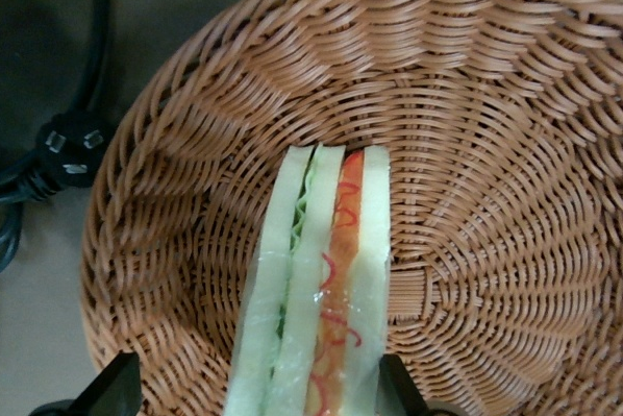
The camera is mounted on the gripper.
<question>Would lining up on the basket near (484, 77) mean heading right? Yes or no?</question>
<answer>Yes</answer>
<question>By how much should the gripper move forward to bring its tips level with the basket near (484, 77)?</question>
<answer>I'd say 3.8 centimeters.</answer>
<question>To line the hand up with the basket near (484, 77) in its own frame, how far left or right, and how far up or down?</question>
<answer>You'd move 10.0 centimeters right and 11.6 centimeters up.</answer>
